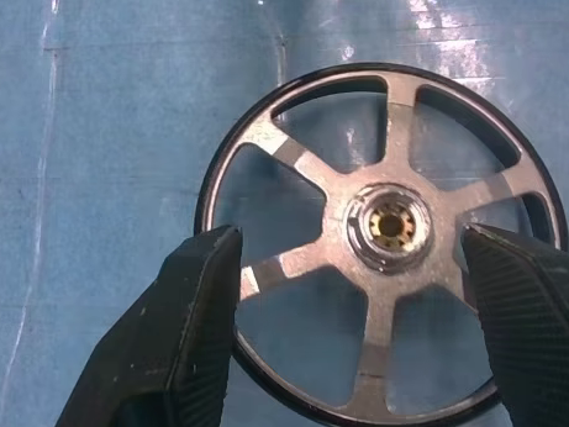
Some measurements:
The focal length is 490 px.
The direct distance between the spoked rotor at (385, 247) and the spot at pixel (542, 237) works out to 4.1 centimeters.
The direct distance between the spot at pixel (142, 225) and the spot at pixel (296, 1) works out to 7.7 centimeters.
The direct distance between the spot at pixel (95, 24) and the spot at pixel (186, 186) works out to 5.7 centimeters.
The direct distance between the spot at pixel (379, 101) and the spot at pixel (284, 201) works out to 3.8 centimeters.
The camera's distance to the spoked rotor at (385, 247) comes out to 11.4 centimeters.
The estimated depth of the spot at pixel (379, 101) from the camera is 13.2 centimeters.
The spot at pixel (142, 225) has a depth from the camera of 14.0 centimeters.
